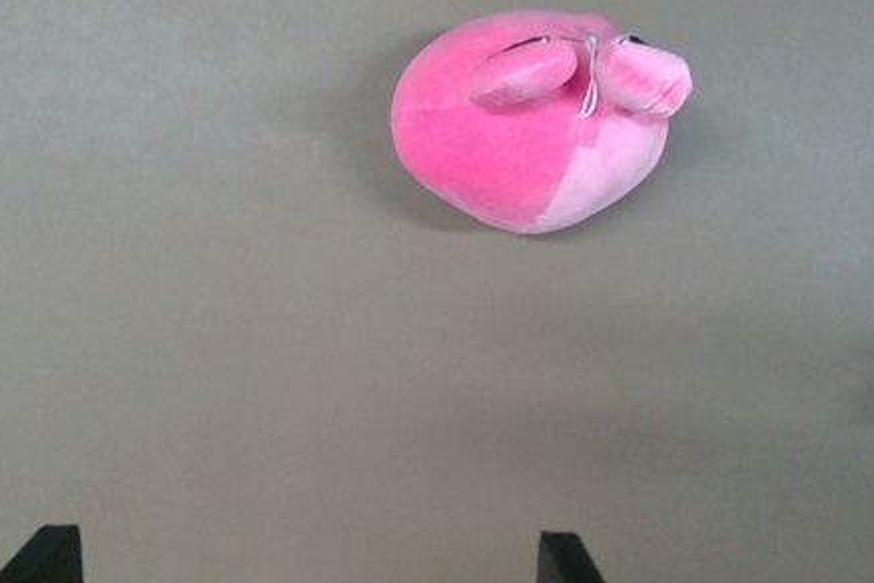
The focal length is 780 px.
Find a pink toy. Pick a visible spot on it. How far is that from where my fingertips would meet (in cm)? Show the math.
Where the fingertips would meet: at (310, 580), depth ≈ 16.4 cm
Pink toy: at (533, 114), depth ≈ 46.0 cm
Forward = object depth − fingertip depth = 46.0 − 16.4 = 29.6 cm
Right of the fingertips ≈ 11.5 cm
Down from the fingertips ≈ -16.5 cm
Distance = √(forward² + right² + down²) = √(29.6² + 11.5² + (-16.5)²) = 35.8 cm
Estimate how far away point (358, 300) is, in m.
0.625
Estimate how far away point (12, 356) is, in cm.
64.8
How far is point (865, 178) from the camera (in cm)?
59.1
